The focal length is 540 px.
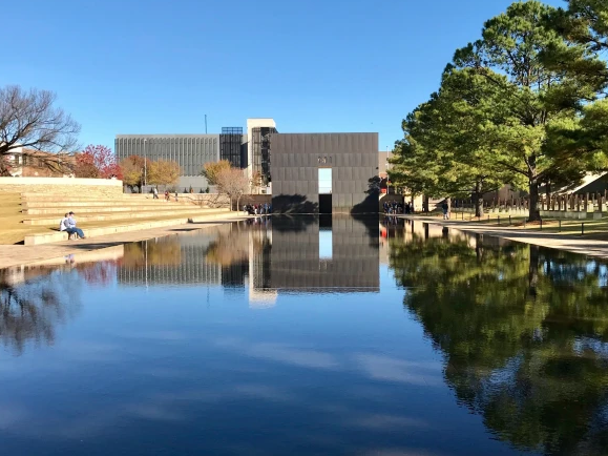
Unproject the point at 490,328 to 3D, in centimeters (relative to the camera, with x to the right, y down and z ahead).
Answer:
(297, 159, 842)

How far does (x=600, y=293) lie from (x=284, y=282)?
7453mm

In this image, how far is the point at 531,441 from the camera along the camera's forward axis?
14.6 feet

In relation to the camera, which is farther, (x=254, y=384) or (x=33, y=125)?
(x=33, y=125)

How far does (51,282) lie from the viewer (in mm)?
14237

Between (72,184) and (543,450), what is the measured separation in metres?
64.2

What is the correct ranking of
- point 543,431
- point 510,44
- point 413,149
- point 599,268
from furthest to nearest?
point 413,149
point 510,44
point 599,268
point 543,431

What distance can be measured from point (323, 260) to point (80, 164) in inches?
2522

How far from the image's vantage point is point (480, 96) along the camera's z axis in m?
39.0

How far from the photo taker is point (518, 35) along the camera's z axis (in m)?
36.3

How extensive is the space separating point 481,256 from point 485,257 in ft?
1.29

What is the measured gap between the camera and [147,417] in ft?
17.2

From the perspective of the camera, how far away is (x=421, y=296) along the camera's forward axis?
11.5 m

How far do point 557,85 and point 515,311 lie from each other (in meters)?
20.9

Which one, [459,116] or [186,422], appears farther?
[459,116]

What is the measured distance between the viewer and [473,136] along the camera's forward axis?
38.3 metres

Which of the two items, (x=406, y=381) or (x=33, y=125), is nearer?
(x=406, y=381)

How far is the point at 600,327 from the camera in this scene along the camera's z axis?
8.40 meters

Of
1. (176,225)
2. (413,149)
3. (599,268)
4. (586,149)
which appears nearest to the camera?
(599,268)

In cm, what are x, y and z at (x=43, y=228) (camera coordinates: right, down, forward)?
(-1533, 1, 3275)

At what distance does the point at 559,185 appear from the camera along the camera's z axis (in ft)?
144

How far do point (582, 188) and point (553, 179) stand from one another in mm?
26217

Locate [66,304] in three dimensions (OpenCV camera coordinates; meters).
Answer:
(-4.80, 1.54, 11.26)
